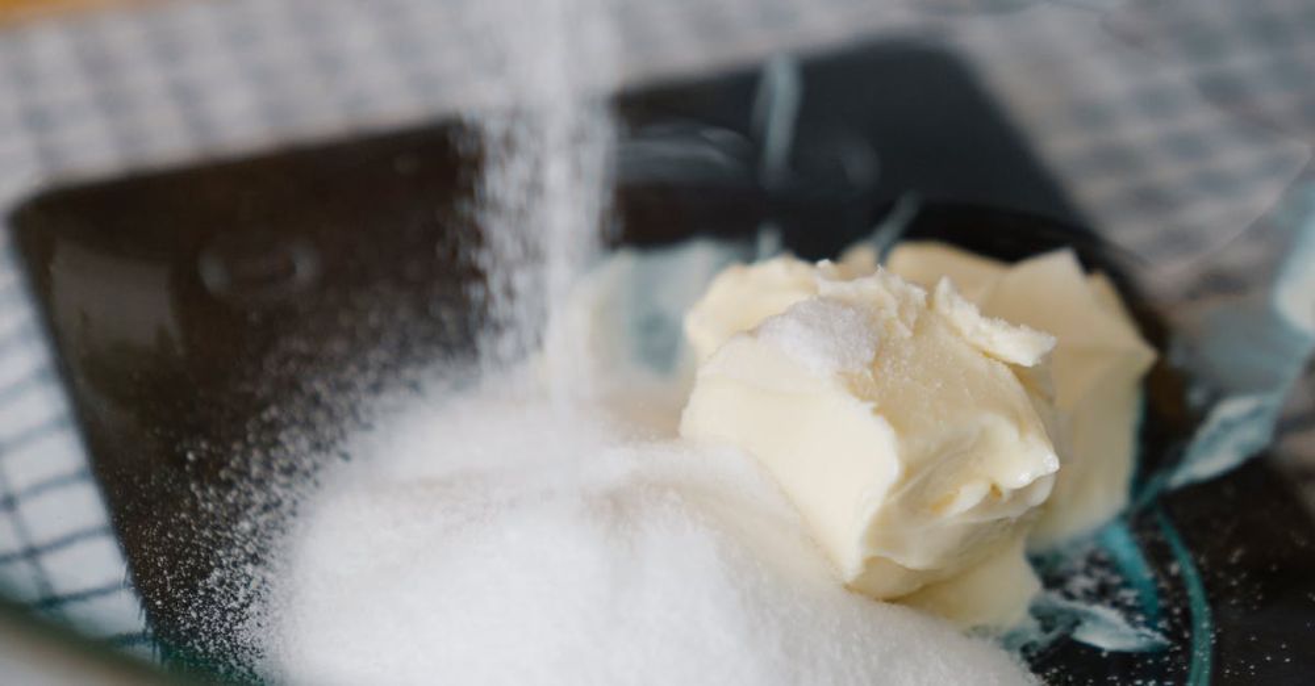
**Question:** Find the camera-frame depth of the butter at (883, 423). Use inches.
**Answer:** From the viewpoint of this photo, the butter at (883, 423) is 12.3 inches away.

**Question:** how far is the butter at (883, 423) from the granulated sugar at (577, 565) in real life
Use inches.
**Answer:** The segment joining the granulated sugar at (577, 565) and the butter at (883, 423) has a length of 2.0 inches.

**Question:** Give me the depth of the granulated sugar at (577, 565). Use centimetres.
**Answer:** In camera coordinates, the granulated sugar at (577, 565) has a depth of 31.3 centimetres.

